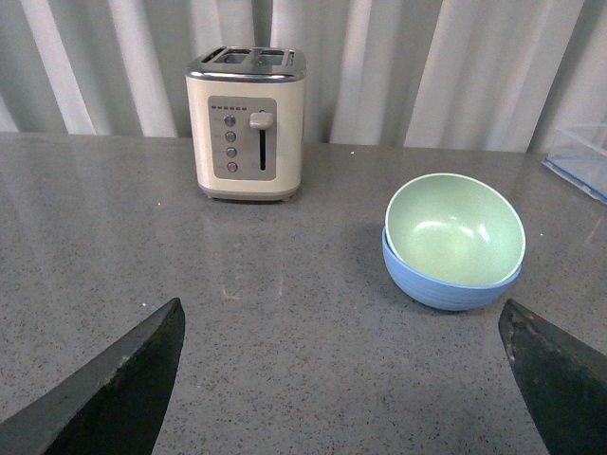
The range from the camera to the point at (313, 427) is two hundred sixty-eight millimetres.
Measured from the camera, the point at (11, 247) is four hundred forty millimetres away.
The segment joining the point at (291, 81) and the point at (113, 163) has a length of three hundred eighty-five millimetres.
